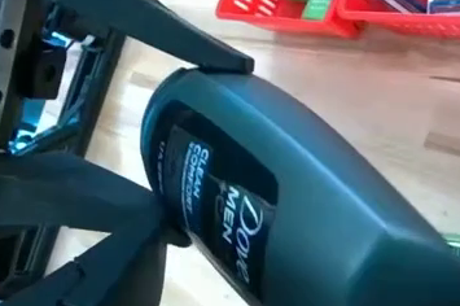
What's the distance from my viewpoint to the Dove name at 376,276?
Around 58mm
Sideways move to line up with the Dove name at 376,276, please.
Right: 11mm
